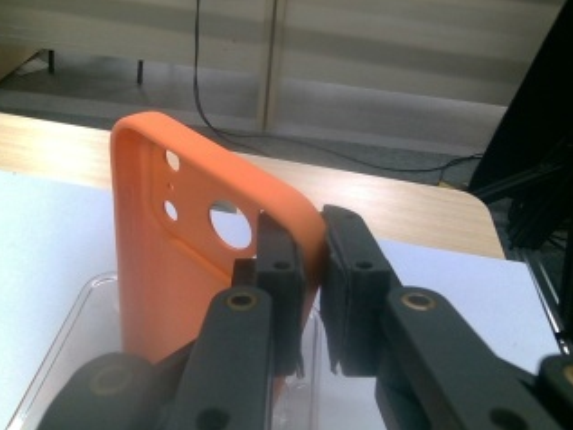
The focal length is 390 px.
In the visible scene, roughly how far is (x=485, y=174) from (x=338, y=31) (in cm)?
64.0

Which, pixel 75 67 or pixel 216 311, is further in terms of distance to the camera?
pixel 75 67

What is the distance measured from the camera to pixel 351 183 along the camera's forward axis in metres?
0.375

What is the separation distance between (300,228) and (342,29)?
131.1 cm

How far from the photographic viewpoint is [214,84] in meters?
1.804

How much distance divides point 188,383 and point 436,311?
0.041 m

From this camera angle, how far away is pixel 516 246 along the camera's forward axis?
1285 millimetres

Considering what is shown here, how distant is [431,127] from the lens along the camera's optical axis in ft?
5.675

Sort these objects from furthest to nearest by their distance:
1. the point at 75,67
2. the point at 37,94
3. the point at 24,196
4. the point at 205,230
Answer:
1. the point at 75,67
2. the point at 37,94
3. the point at 24,196
4. the point at 205,230

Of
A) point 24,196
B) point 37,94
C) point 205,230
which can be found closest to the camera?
point 205,230

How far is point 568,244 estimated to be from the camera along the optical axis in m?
1.116

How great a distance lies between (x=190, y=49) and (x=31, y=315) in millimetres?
1251

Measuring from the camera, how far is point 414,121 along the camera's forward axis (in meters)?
1.745

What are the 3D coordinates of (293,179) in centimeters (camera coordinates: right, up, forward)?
(0.6, 3.3, 37.0)

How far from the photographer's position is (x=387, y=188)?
375 mm

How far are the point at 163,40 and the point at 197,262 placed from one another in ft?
4.464

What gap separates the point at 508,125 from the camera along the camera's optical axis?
3.599ft

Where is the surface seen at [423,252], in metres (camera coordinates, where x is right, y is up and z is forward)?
(0.101, -0.027, 0.294)

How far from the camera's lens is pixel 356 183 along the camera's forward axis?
1.234 ft

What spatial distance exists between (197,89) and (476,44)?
3.657 ft

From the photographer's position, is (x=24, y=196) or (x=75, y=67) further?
(x=75, y=67)

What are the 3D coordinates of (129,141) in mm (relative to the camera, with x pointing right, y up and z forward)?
(-42, 20, 104)

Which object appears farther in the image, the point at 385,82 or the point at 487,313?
the point at 385,82
